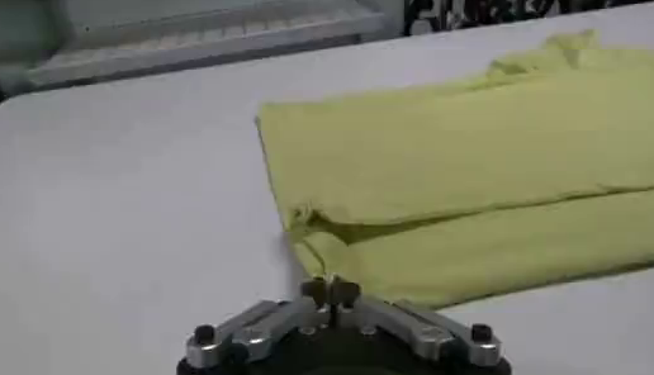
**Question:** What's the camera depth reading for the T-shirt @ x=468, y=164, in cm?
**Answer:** approximately 32 cm

